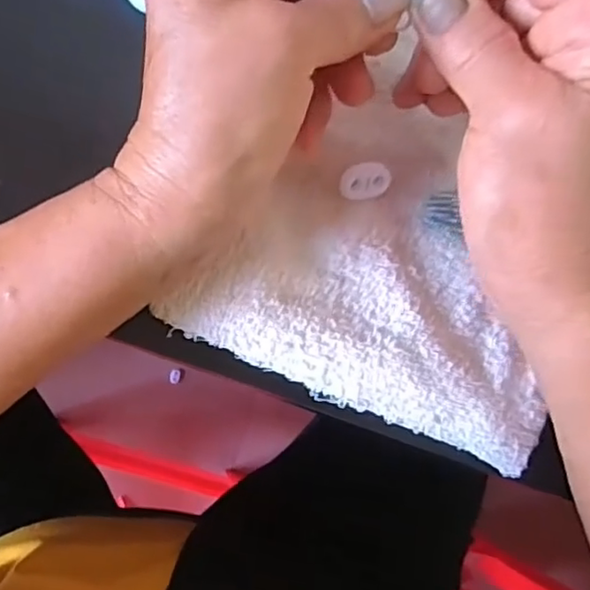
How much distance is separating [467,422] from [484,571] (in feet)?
3.130

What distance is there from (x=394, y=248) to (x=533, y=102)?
9.6 cm

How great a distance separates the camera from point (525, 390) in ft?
0.966

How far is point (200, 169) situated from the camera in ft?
0.655

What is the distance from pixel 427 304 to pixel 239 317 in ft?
0.288

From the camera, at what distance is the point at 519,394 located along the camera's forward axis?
29.3 cm

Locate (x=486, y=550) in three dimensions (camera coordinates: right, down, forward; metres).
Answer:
(0.320, 0.451, 1.105)

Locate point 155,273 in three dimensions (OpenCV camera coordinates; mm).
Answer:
(-52, -7, 218)

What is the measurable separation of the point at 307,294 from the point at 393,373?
0.165 ft

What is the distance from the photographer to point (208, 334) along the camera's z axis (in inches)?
10.53

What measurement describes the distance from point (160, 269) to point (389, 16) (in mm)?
121

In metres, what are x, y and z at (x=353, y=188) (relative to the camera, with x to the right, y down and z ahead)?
(0.023, -0.045, 0.285)

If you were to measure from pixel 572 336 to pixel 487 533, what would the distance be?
98.1 centimetres

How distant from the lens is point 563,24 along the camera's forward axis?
217 millimetres

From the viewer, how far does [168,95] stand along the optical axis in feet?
0.660

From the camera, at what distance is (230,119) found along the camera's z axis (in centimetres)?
19.7

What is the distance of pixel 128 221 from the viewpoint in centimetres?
20.4

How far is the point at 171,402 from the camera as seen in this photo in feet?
3.126
